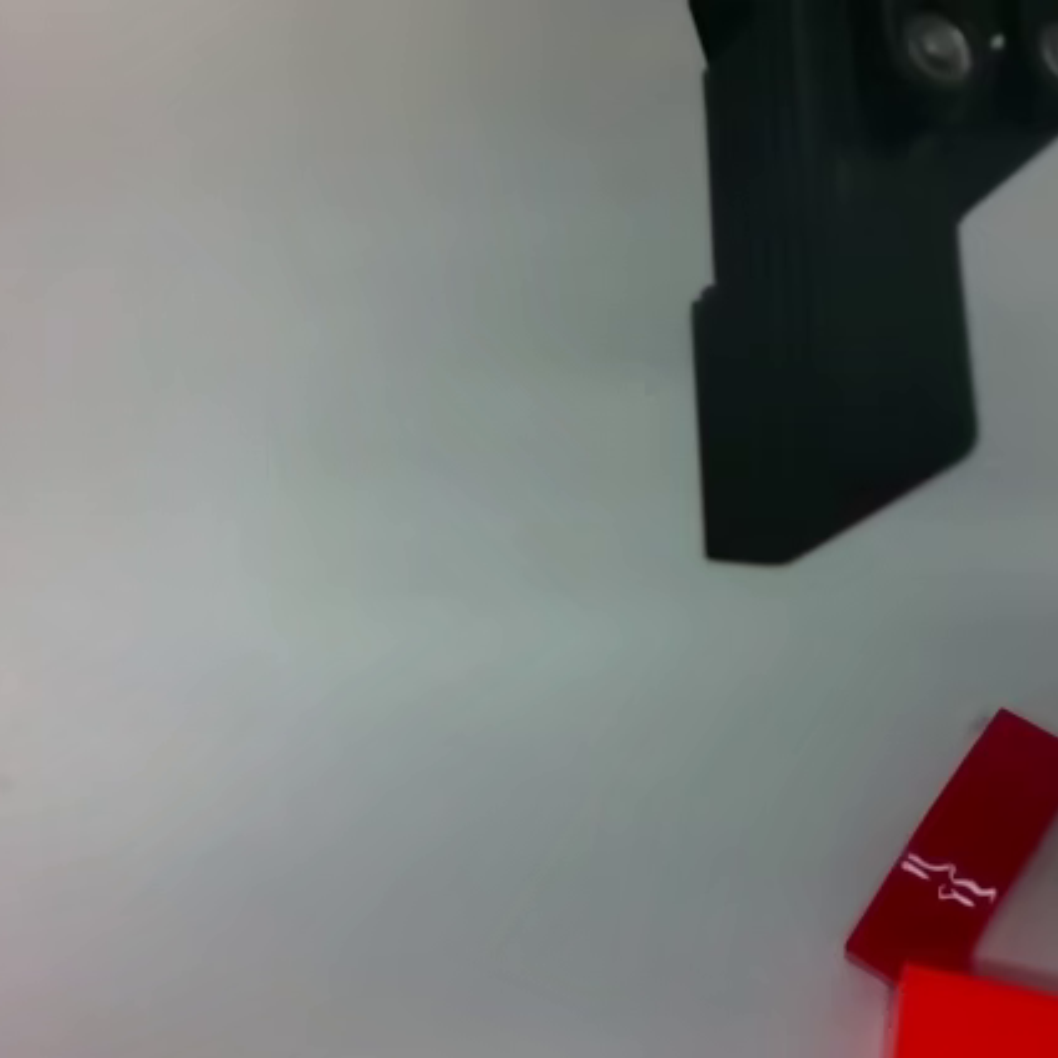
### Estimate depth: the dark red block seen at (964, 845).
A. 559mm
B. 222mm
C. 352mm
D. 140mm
B. 222mm

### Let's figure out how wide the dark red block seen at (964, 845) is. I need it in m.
0.016m

